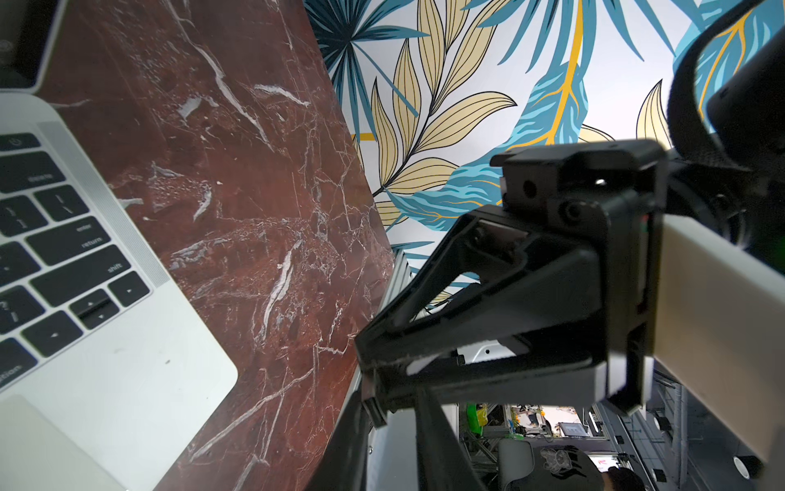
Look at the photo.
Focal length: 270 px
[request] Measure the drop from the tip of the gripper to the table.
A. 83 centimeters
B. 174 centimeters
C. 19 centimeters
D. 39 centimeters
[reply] C
